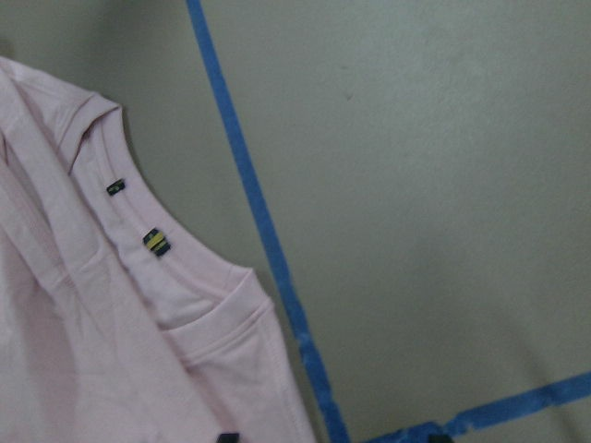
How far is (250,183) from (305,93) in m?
0.066

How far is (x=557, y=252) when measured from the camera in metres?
0.213

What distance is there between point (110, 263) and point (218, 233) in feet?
0.236

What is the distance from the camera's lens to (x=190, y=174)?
27.0cm

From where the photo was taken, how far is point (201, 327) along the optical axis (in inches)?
9.52

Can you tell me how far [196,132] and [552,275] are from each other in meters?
0.219

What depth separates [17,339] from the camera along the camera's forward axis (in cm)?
26.8

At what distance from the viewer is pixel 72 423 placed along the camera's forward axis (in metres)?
0.246

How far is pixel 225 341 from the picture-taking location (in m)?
0.237

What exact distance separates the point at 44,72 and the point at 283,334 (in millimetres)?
264

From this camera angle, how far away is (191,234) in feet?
0.855

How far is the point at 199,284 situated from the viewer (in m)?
0.250

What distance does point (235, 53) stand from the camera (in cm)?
28.4

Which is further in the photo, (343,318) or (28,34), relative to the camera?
(28,34)

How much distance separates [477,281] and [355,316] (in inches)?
2.55

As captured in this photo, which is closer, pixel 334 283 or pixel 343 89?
pixel 334 283

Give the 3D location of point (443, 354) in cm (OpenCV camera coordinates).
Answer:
(7.3, 6.7, 21.3)

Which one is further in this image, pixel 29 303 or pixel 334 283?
pixel 29 303

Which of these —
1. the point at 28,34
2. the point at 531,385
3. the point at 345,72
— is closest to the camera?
the point at 531,385

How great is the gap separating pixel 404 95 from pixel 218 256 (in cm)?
14.5

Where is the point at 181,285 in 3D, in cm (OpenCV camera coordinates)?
(-6.8, 3.9, 25.2)

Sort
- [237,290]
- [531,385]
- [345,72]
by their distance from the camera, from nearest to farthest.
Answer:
1. [531,385]
2. [237,290]
3. [345,72]

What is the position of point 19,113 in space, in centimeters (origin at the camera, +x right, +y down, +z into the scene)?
(-20.4, -7.9, 31.4)
